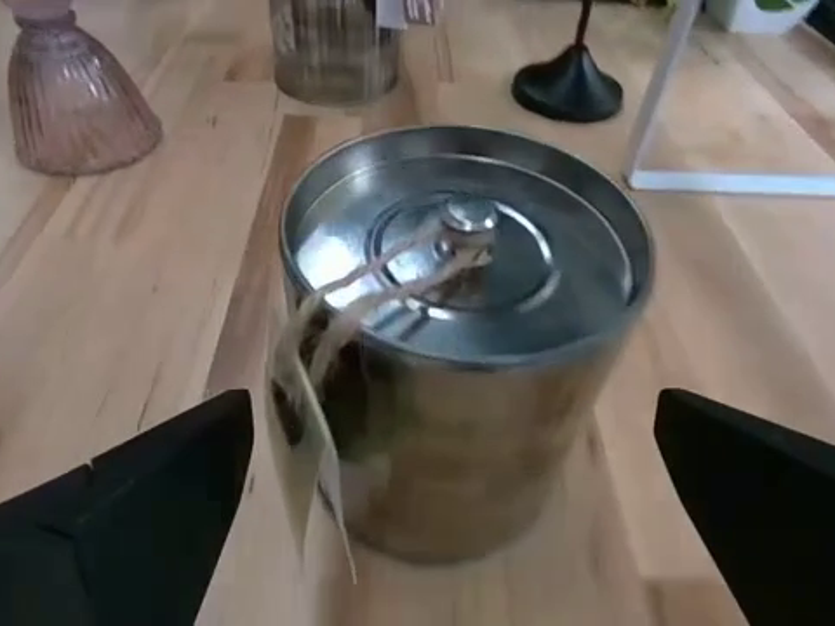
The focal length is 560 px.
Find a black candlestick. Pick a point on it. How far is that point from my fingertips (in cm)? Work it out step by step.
Where the fingertips would meet: at (466, 412), depth ≈ 10.9 cm
Black candlestick: at (562, 87), depth ≈ 33.3 cm
Ahead = object depth - fingertip depth = 33.3 - 10.9 = 22.4 cm
Right of the fingertips ≈ 7.9 cm
Down from the fingertips ≈ -15.5 cm
Straight-line distance = √(ahead² + right² + down²) = √(22.4² + 7.9² + (-15.5)²) = 28.4 cm
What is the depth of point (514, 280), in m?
0.110
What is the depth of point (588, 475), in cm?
17.8
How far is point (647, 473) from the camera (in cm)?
17.9
